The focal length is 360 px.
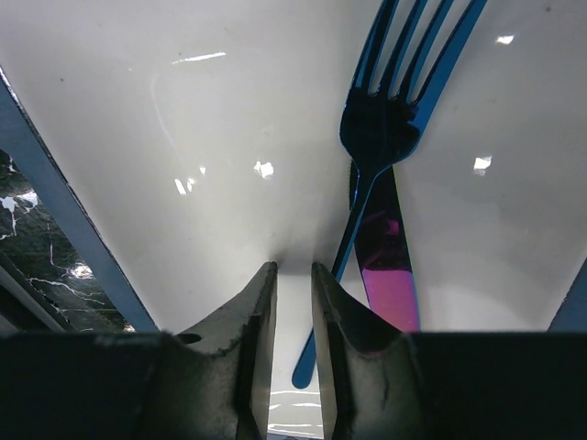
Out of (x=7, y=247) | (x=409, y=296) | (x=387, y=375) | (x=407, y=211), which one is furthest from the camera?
(x=7, y=247)

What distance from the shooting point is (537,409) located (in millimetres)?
30

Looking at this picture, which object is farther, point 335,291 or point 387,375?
point 335,291

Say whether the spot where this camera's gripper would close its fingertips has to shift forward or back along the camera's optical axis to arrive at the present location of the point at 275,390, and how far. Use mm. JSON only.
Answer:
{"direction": "forward", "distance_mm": 69}

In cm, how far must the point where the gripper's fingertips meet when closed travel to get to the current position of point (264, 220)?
2.8

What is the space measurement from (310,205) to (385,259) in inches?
1.48

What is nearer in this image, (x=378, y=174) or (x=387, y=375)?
(x=387, y=375)

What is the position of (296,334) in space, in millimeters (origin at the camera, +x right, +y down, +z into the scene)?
(0, 56, 181)

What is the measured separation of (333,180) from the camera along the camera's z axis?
119mm

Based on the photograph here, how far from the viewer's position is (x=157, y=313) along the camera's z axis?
18.0cm

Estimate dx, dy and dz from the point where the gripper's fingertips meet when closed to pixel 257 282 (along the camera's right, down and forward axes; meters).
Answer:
(-0.011, 0.000, -0.030)

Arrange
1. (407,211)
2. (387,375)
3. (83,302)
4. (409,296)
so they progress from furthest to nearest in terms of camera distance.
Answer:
(83,302) > (409,296) > (407,211) > (387,375)

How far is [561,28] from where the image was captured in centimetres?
8.2

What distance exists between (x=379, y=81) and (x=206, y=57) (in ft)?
0.154

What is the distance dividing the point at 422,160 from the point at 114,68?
0.093 metres

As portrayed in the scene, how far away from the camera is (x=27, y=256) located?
188 mm

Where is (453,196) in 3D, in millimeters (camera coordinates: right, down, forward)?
(51, -9, 117)

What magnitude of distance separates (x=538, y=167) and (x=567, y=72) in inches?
1.08

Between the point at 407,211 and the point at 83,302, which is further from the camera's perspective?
the point at 83,302

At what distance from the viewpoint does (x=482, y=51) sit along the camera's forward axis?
86 mm

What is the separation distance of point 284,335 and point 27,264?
0.145 m

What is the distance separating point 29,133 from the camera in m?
0.135

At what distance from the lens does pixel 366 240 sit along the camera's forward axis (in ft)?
0.438

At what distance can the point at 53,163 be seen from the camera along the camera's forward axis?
14.3cm

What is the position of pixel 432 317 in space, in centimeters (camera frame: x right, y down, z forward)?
(6.0, 4.2, 16.0)

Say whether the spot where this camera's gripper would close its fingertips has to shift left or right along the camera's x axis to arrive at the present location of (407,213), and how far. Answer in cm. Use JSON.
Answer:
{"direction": "right", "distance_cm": 4.0}

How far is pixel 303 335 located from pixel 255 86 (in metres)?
0.127
